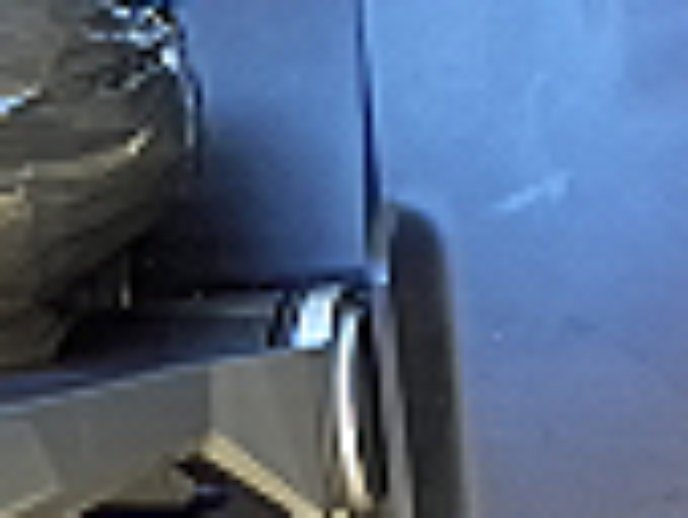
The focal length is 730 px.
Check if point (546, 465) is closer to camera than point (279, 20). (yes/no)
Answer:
Yes
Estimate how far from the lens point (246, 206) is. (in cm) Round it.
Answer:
50 cm
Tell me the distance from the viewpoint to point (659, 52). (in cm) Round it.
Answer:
41 cm
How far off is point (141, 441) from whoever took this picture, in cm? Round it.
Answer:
23 cm
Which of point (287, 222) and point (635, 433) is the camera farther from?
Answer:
Point (287, 222)
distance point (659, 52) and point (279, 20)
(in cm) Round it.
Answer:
24 cm
